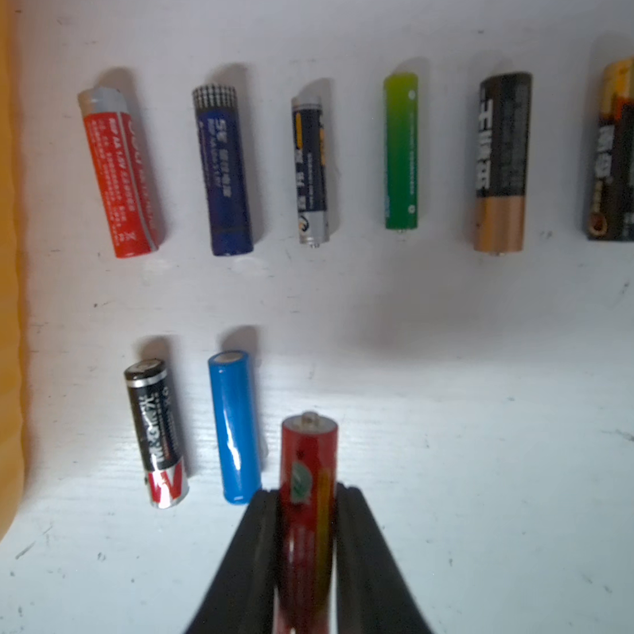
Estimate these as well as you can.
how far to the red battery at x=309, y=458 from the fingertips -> Roughly 0.022 metres.
